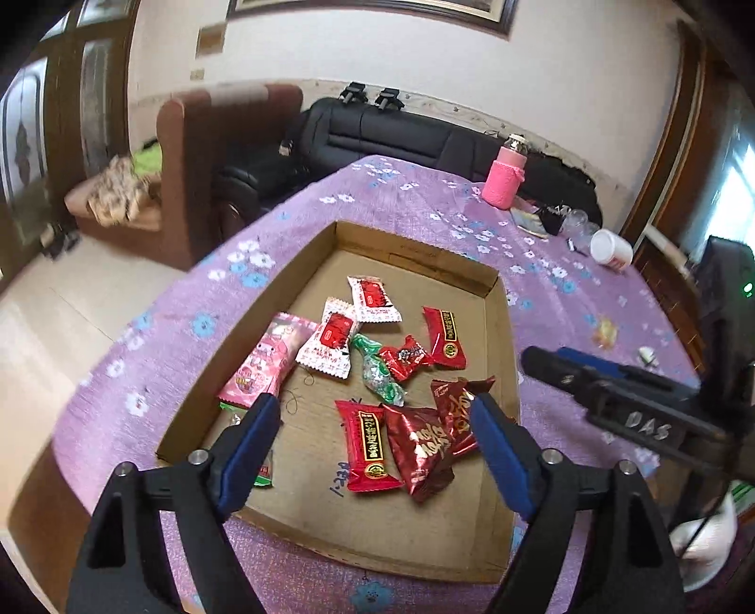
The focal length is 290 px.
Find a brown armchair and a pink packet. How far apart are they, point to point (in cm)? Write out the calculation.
Brown armchair: pixel (197, 122), depth ≈ 82.3 cm
Pink packet: pixel (265, 367), depth ≈ 18.9 cm
Offset across the image ≈ 106.2 cm
Depth offset = 82.3 - 18.9 = 63.4 cm
Total distance = √(offset across the image² + depth offset²) = √(106.2² + 63.4²) = 123.7 cm
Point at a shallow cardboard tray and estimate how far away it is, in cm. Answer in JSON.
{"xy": [457, 536], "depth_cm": 14.5}
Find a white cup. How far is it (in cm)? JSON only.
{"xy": [609, 250], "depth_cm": 50.8}
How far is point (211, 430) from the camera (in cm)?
16.3
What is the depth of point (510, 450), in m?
0.073
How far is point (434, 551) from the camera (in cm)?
13.7
